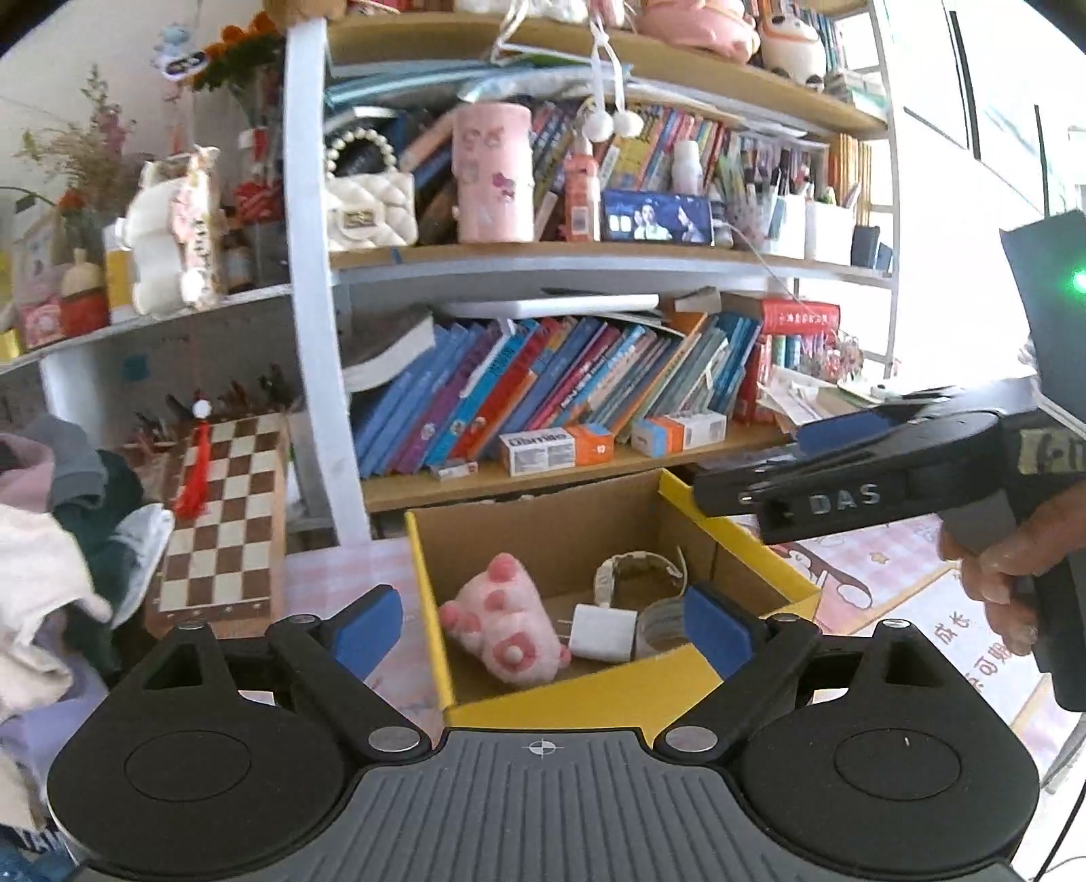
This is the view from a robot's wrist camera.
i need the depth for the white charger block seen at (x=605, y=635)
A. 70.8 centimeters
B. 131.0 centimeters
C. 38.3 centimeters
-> C
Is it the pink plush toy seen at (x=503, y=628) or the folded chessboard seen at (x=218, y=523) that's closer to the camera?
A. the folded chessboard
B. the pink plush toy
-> B
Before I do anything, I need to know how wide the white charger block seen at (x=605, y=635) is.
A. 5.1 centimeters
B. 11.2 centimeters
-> A
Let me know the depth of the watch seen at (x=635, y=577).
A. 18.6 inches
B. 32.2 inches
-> A
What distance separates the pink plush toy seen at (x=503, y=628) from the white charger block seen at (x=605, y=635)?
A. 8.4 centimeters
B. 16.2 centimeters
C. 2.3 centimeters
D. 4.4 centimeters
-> A
